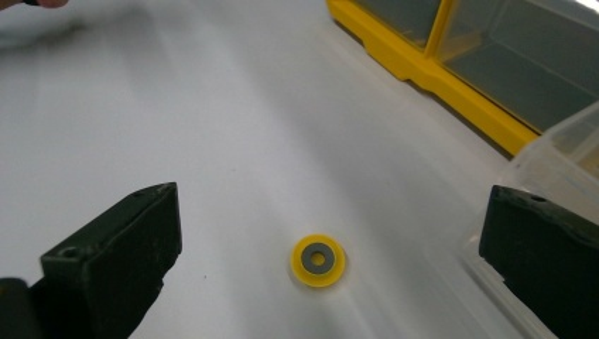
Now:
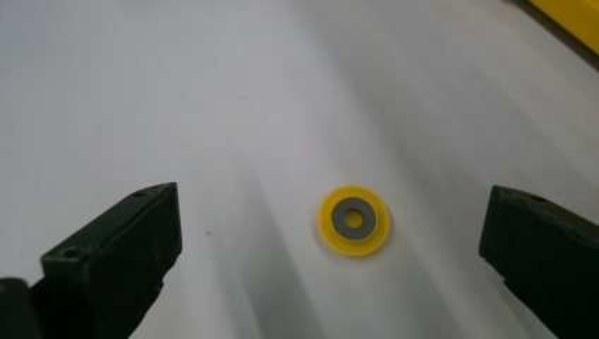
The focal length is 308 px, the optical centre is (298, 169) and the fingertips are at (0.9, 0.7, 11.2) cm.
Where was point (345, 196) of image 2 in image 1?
[312, 242]
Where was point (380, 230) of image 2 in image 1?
[338, 267]
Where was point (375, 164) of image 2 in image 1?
[334, 217]
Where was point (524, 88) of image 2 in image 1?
[441, 158]
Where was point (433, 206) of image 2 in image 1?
[378, 247]
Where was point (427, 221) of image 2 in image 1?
[374, 258]
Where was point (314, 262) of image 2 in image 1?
[287, 293]
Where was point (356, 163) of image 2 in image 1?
[320, 216]
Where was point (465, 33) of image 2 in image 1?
[397, 118]
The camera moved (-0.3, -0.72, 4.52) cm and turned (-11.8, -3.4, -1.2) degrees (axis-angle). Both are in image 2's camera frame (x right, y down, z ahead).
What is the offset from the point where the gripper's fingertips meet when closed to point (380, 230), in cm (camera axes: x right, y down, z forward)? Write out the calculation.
In image 1: (338, 267)
Lens distortion: small
Corrected for the turn = (338, 267) rotated by (11.8, 3.4, 1.2) degrees = (353, 202)
Disparity in y = 202 - 230 = -28 px
Pixels from centre = 202 - 169 = 33 px
Depth = (focal length · move down - pixels from centre · move ahead) / disparity = (308 · (-0.72) - 33 · 4.52) / (-28) = (-221.76 - 149.16) / (-28) = -370.92 / (-28) = 13.2 cm
Right of the camera = (x - centre x) · depth / focal length = (380 - 298) · 13.2 / 308 = 3.5 cm
Down from the camera = (y - centre y) · depth / focal length = (230 - 169) · 13.2 / 308 = 2.6 cm
Offset = (right, down, depth) - fingertips = (3.5, 2.6, 13.2) - (0.9, 0.7, 11.2) = (2.6, 1.9, 2.0) cm
Would the fingertips close on that exact spot? no
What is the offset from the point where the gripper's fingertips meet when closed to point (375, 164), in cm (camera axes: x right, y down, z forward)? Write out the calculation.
In image 1: (334, 217)
Lens distortion: small
Corrected for the turn = (334, 217) rotated by (11.8, 3.4, 1.2) degrees = (352, 154)
Disparity in x = 352 - 375 = -23 px
Pixels from centre = 352 - 298 = 54 px
Depth = (focal length · move right - pixels from centre · move ahead) / disparity = (308 · (-0.3) - 54 · 4.52) / (-23) = (-92.4 - 244.08) / (-23) = -336.48 / (-23) = 14.6 cm
Right of the camera = (x - centre x) · depth / focal length = (375 - 298) · 14.6 / 308 = 3.7 cm
Down from the camera = (y - centre y) · depth / focal length = (164 - 169) · 14.6 / 308 = -0.2 cm
Offset = (right, down, depth) - fingertips = (3.7, -0.2, 14.6) - (0.9, 0.7, 11.2) = (2.8, -0.9, 3.4) cm
Would the fingertips close on that exact spot? no
